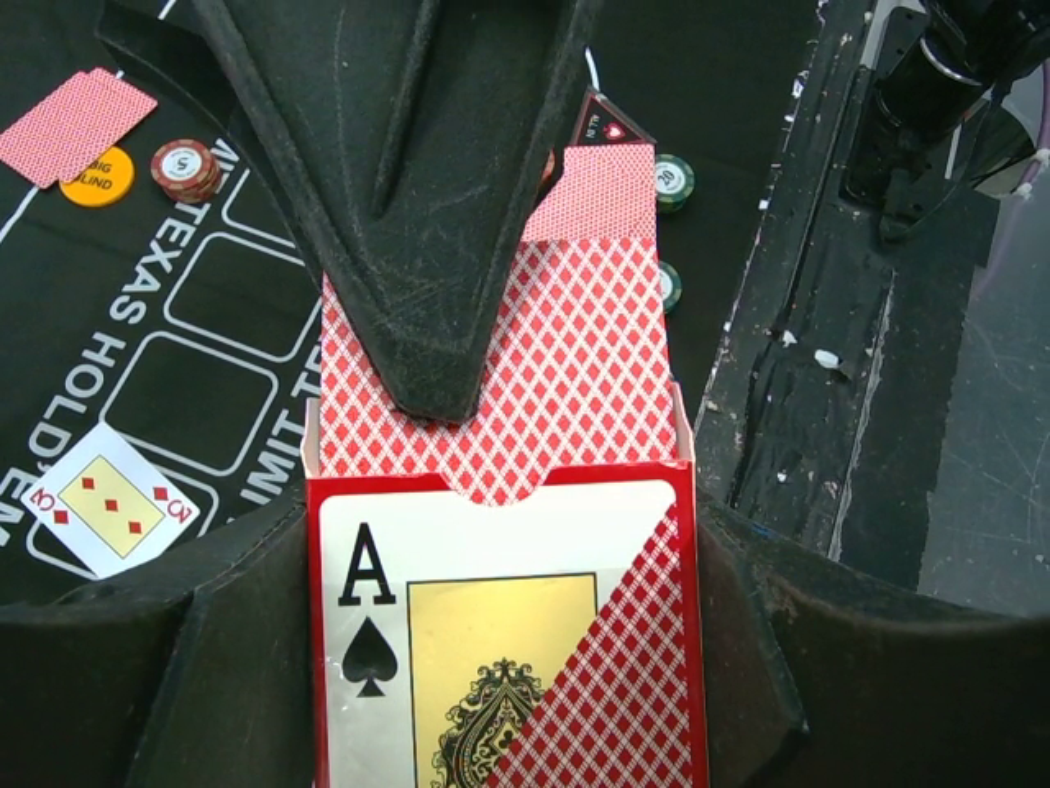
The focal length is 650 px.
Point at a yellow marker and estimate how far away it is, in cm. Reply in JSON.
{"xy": [107, 179], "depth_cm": 43.9}
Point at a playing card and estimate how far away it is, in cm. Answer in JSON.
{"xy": [107, 504], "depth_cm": 37.7}
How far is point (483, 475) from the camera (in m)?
0.108
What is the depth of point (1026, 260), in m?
0.465
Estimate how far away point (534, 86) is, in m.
0.103
